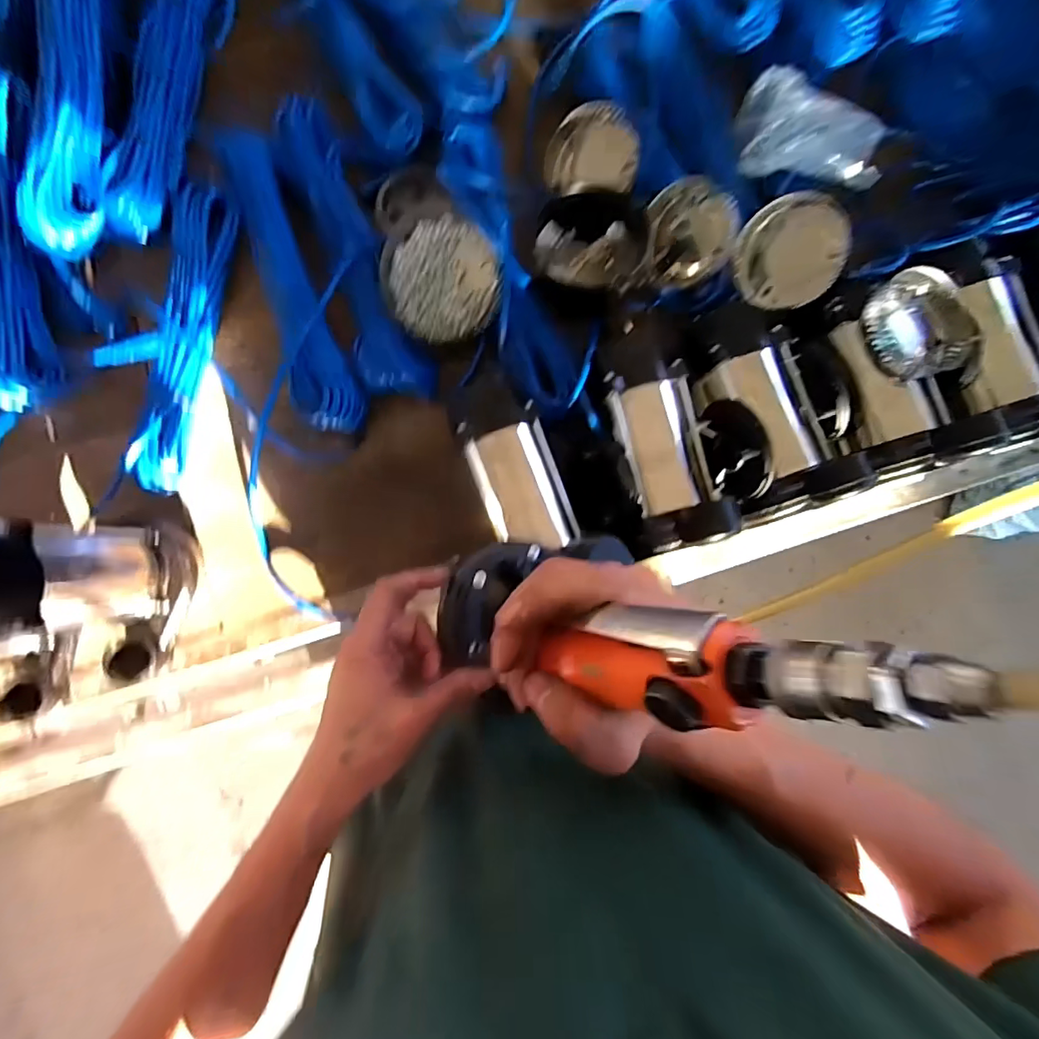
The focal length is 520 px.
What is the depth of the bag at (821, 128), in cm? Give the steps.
Endpoints: (735, 132), (889, 132)
True span ≈ 16.8 cm
Span in the image = 889 - 735 = 154 px
Distance = focal length * true span / span in the image = 520 * 16.8 / 154 = 56.7 cm
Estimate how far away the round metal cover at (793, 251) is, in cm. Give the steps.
Endpoints: (792, 193), (792, 310)
True span ≈ 12.3 cm
Span in the image = 310 - 193 = 117 px
Distance = focal length * true span / span in the image = 520 * 12.3 / 117 = 54.7 cm
